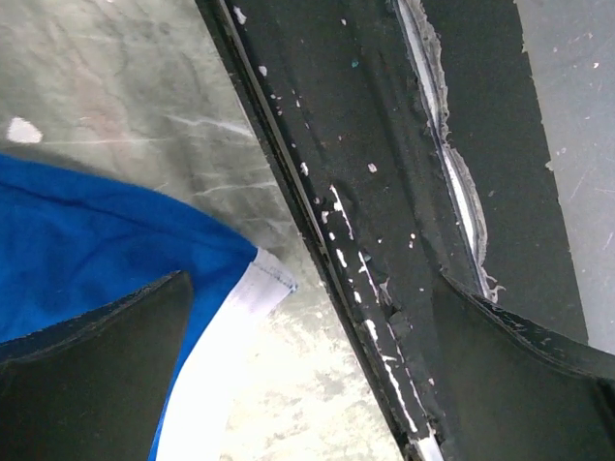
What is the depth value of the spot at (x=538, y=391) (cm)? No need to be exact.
That's 7 cm.
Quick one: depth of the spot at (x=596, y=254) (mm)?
About 219 mm from the camera.
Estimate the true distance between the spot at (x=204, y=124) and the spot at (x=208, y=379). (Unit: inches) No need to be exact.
Somewhere around 4 in.
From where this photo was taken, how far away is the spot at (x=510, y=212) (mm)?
The camera is 198 mm from the spot at (x=510, y=212).
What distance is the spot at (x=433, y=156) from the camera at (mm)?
Maybe 184 mm.
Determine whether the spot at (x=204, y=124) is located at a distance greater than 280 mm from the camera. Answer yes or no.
no
